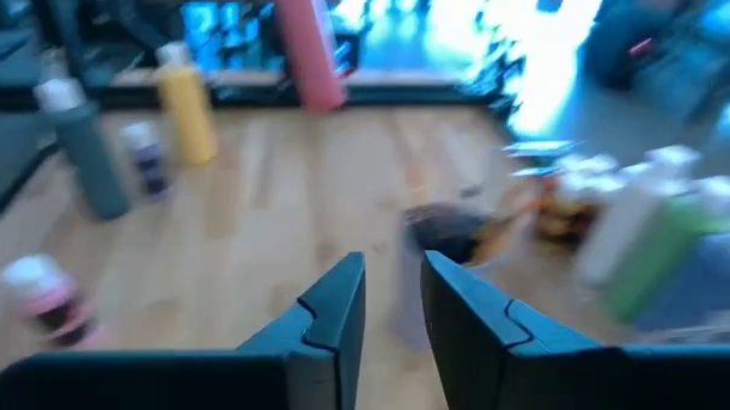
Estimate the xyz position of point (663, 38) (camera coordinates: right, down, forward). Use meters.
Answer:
(2.163, -1.204, 2.770)

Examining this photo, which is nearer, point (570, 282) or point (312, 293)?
point (312, 293)

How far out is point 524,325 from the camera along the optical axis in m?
0.065

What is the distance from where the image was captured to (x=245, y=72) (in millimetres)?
817

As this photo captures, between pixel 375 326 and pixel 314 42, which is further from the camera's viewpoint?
pixel 314 42

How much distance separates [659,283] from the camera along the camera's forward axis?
350 millimetres

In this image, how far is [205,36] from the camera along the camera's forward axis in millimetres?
2621

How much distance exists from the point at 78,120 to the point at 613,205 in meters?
0.550

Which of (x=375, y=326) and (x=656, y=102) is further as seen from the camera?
(x=656, y=102)

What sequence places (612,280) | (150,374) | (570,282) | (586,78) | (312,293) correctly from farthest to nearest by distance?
(586,78), (570,282), (612,280), (312,293), (150,374)

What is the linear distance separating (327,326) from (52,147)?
69.2 cm

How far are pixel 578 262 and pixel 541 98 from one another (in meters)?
2.699

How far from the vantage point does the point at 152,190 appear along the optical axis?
0.485 meters

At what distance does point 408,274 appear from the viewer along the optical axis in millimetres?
309

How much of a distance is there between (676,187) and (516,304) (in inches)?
14.99

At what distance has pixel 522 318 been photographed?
6.8 centimetres

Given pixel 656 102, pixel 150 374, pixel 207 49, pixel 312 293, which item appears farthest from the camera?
pixel 656 102

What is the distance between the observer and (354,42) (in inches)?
91.05

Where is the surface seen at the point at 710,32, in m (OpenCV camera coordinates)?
(2.382, -1.188, 2.644)

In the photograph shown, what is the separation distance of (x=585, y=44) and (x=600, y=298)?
3429 mm

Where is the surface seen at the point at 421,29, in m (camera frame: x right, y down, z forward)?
(0.562, -1.737, 3.807)

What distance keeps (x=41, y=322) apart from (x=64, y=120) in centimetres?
19.6

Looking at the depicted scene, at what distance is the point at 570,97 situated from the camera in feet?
9.365
